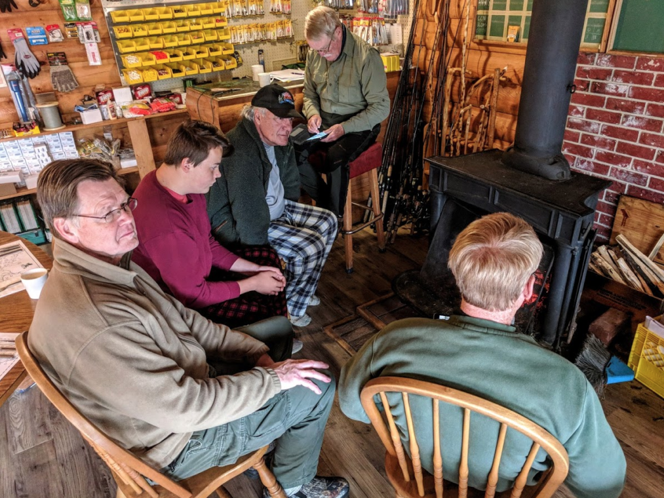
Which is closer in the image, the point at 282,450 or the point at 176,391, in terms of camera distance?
the point at 176,391

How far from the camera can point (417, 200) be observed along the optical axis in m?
3.59

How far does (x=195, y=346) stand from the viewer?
1.40 m

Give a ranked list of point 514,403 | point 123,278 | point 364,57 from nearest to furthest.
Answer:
1. point 514,403
2. point 123,278
3. point 364,57

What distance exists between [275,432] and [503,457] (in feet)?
2.13

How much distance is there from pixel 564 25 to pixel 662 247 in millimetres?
1267

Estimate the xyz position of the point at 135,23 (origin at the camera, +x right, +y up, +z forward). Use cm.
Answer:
(-147, 169, 358)

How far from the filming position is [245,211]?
7.22 ft

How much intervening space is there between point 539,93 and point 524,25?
0.87 metres

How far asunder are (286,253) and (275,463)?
110 cm

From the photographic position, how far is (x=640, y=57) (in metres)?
2.31

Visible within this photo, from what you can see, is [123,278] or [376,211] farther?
[376,211]

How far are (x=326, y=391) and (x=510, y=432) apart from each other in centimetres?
63

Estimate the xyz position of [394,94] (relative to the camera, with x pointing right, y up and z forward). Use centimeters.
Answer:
(47, 115, 353)

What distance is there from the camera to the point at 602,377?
2.16 metres

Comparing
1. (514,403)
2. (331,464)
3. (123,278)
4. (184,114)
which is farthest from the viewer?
(184,114)

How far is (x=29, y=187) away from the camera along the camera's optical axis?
11.0ft

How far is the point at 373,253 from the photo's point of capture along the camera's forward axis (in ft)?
11.1

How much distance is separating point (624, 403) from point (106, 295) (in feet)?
7.03

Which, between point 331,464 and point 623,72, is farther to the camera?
point 623,72

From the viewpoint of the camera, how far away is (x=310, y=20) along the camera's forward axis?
107 inches

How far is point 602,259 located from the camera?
261cm

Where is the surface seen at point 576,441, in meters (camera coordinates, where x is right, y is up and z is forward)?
(0.54, -0.42, 1.05)
